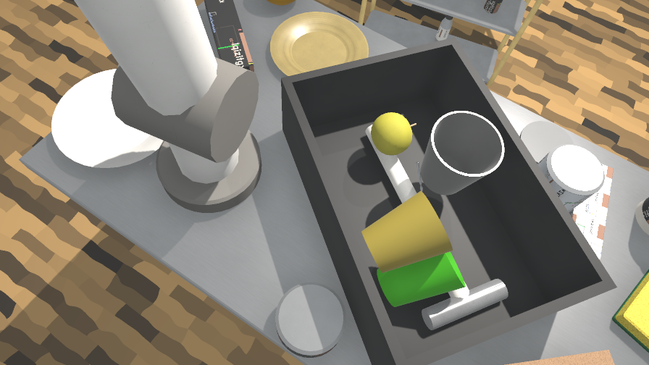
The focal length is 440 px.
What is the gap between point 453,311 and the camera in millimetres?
547

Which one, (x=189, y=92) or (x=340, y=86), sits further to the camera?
(x=340, y=86)

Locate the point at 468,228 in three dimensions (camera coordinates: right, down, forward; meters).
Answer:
(0.203, 0.065, 0.628)

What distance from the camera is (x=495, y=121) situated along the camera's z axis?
58.3cm

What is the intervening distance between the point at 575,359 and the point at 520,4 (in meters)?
1.564

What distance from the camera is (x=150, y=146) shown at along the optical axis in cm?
64.0

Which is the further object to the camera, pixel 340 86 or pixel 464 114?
pixel 340 86

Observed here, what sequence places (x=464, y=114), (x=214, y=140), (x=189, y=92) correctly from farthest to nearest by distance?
1. (x=464, y=114)
2. (x=214, y=140)
3. (x=189, y=92)

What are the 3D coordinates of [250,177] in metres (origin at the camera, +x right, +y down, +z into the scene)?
(-0.101, -0.007, 0.606)

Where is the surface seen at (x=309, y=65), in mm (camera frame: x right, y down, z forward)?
(-25, -196, 744)

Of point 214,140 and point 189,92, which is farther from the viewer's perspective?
point 214,140

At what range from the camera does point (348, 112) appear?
2.259ft

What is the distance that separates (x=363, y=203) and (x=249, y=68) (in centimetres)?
27.8

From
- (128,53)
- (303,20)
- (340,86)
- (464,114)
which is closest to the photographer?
(128,53)

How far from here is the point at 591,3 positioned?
2.138 meters

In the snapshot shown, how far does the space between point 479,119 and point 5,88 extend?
6.009 feet

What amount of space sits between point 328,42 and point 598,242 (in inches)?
20.28

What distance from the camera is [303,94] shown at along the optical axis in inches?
23.96

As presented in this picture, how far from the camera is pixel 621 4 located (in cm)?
215.0

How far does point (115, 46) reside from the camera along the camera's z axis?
35.4cm

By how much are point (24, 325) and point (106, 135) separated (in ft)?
3.263

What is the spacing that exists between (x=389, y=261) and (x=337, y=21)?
483 millimetres

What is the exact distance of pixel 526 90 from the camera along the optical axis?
1.861 m
